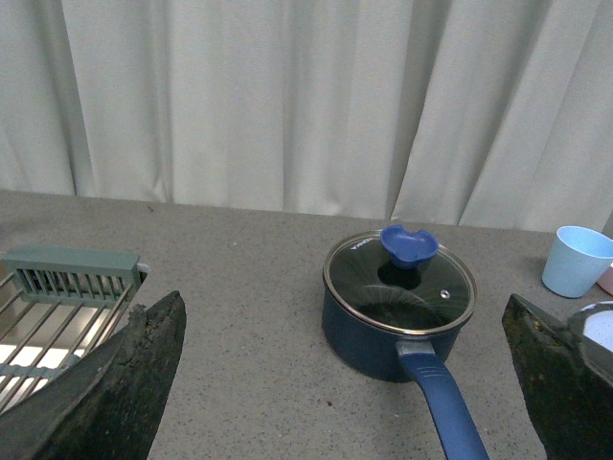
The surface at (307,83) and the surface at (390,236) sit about 0.305 metres from each other.
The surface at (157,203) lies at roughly 0.713 metres from the camera.
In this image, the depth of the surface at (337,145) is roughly 0.638 metres.
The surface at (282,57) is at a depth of 0.565 metres.
